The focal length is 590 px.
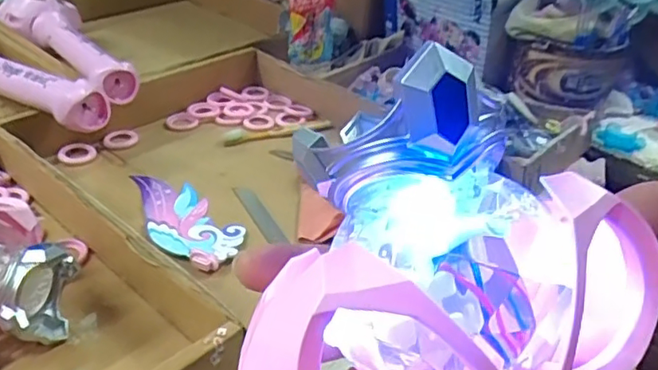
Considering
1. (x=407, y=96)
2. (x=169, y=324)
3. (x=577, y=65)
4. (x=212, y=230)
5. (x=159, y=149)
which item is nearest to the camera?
(x=407, y=96)

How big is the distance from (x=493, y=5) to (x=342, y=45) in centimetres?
21.6

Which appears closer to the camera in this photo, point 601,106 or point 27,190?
point 27,190

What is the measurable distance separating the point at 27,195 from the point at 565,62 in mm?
614

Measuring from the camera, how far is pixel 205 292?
15.59 inches

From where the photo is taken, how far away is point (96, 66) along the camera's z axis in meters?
0.628

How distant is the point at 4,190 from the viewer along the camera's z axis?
0.545 meters

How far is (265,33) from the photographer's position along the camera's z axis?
0.933 m

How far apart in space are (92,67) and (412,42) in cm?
43.8

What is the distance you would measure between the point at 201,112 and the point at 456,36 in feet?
1.147

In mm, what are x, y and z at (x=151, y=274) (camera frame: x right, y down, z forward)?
(-128, 65, 424)

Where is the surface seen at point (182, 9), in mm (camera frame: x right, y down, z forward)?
(-249, -297, 993)

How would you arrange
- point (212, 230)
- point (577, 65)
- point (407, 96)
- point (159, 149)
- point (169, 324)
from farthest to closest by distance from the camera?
point (577, 65)
point (159, 149)
point (212, 230)
point (169, 324)
point (407, 96)

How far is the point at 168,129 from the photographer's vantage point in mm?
681

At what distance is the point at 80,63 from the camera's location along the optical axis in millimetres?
660

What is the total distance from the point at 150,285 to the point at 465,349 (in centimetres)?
33.7

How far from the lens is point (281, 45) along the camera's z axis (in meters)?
0.805

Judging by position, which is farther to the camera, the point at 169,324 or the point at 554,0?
the point at 554,0

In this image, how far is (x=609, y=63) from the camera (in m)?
0.719

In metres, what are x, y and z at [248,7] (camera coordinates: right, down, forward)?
(-0.129, -0.283, 0.934)

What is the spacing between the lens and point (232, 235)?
0.524 metres

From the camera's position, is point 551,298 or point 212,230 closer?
point 551,298

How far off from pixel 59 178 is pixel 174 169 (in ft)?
0.426
